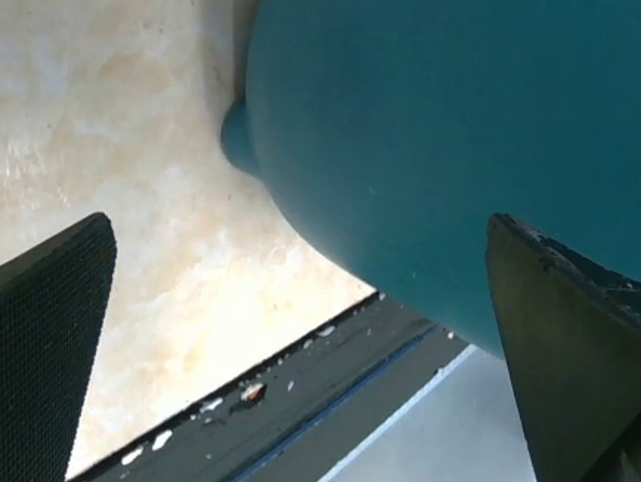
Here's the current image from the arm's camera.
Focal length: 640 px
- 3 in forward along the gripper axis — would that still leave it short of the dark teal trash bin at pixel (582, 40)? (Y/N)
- N
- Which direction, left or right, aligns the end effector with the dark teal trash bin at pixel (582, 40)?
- right
